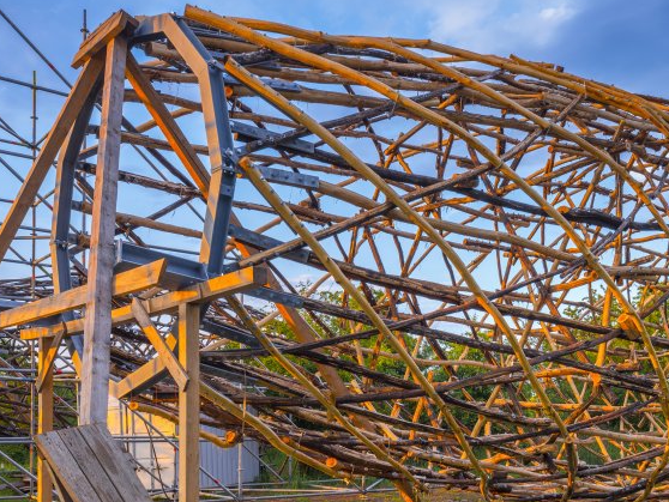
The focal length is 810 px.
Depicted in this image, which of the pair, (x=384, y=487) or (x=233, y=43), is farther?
(x=384, y=487)

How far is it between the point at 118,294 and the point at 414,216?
4.38 feet

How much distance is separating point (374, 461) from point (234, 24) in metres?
2.79

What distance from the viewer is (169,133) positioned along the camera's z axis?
4439 mm

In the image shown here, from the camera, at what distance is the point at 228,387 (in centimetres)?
488

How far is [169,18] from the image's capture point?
12.8 ft

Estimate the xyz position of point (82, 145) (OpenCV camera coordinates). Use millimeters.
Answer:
(-1311, -537, 4454)

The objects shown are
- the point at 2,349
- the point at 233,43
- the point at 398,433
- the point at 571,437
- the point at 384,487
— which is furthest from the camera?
the point at 2,349

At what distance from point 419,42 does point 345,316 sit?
5.50 ft

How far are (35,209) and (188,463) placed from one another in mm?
8408

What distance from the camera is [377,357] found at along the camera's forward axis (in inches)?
279

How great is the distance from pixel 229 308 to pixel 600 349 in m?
3.77

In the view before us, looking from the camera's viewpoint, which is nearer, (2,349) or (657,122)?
(657,122)

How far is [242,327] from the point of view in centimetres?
450

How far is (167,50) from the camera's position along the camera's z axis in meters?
4.39

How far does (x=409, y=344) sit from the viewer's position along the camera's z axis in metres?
8.82

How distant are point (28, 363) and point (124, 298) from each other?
11109 mm

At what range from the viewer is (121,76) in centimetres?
389

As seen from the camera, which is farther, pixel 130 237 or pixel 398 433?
pixel 398 433

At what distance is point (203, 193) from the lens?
4.45 meters

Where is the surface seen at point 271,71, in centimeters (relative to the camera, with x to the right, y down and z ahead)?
(-31, -91, 434)

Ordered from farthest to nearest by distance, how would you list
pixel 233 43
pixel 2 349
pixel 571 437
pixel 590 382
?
pixel 2 349
pixel 590 382
pixel 571 437
pixel 233 43

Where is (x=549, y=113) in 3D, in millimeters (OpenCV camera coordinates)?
(1350, -849, 5088)
